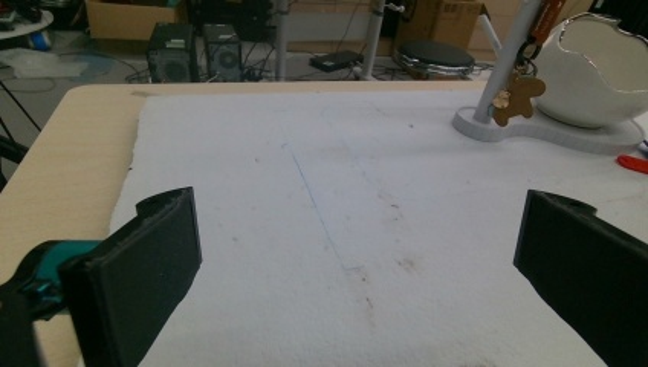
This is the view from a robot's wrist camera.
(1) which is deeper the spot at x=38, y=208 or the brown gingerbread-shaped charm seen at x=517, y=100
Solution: the brown gingerbread-shaped charm seen at x=517, y=100
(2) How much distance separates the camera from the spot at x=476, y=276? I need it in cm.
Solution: 21 centimetres
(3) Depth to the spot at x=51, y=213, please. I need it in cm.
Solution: 24 centimetres
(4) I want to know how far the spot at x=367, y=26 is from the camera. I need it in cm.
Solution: 194 centimetres
